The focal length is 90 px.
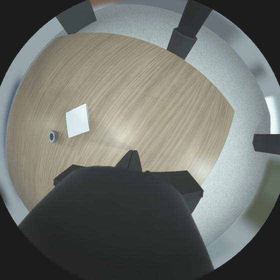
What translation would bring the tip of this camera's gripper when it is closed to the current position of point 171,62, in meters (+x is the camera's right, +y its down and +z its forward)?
(0.085, -0.202, 0.002)

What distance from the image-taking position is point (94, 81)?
156mm

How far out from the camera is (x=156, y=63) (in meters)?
0.156

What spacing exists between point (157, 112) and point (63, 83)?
0.255m

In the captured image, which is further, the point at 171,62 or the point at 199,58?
the point at 199,58

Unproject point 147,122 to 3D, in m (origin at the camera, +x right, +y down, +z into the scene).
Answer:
(0.013, -0.031, 0.161)

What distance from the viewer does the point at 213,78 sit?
82.2 cm

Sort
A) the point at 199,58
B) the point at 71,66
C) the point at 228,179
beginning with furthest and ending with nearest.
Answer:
1. the point at 228,179
2. the point at 199,58
3. the point at 71,66

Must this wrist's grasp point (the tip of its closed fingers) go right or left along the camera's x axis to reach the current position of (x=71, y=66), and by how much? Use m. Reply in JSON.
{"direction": "left", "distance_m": 0.182}

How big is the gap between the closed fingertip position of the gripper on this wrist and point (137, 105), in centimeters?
8.1

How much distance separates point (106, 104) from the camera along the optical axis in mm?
158

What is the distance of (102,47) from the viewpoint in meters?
0.151

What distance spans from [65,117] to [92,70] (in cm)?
12.4

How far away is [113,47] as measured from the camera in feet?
0.498

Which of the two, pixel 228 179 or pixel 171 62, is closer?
pixel 171 62

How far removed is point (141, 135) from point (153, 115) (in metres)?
0.041

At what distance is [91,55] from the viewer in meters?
0.151

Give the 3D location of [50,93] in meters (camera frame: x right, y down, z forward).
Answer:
(-0.257, -0.134, 0.152)

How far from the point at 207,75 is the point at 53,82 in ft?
5.056

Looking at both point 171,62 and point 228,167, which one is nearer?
point 171,62

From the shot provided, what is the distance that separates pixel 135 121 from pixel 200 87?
0.174m

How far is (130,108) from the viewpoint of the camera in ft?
0.523

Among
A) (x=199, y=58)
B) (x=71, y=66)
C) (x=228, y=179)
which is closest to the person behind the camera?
(x=71, y=66)

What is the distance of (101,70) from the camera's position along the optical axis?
0.507 ft

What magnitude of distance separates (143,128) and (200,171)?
15.5 cm

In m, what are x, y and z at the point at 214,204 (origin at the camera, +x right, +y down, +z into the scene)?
(1.216, 1.053, 0.897)

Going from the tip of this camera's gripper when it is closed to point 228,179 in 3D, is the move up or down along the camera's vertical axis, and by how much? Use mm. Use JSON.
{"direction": "down", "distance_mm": 598}
